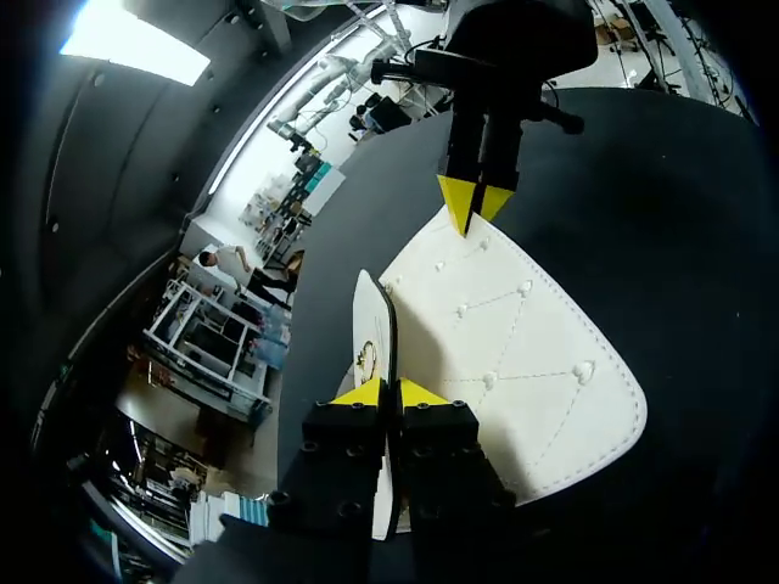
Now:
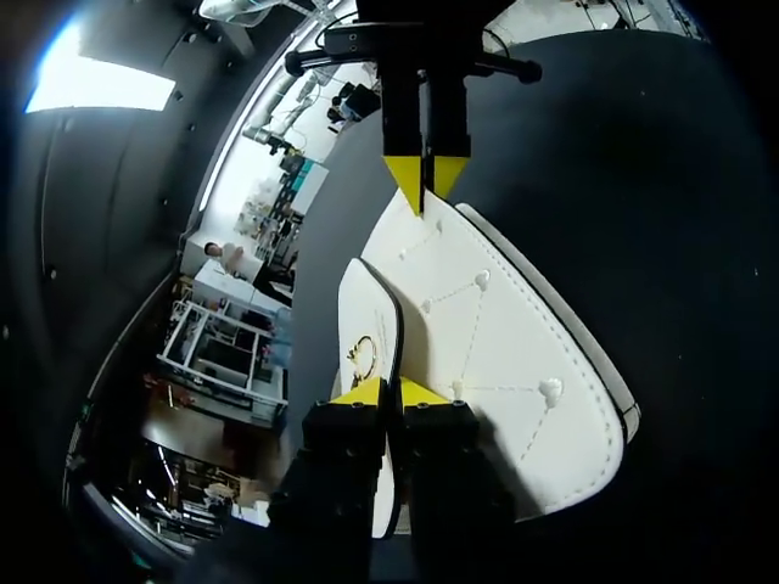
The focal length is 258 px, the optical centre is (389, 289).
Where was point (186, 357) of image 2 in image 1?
[173, 336]
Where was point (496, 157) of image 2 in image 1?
[529, 193]
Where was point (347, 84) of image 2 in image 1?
[374, 94]
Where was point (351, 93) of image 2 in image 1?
[377, 103]
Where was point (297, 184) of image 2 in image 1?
[311, 185]
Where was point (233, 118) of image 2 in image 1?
[258, 108]
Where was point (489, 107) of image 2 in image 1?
[526, 145]
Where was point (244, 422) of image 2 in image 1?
[220, 412]
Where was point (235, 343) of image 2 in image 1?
[223, 332]
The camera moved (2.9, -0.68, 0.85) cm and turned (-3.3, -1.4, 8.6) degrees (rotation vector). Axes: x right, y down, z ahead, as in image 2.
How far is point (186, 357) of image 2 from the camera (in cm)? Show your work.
Match in image 1: (173, 336)
Lens distortion: too large to triangulate
Depth: about 256.7 cm
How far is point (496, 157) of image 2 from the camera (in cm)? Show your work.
Match in image 1: (529, 193)
Lens distortion: too large to triangulate
Depth: about 19.0 cm
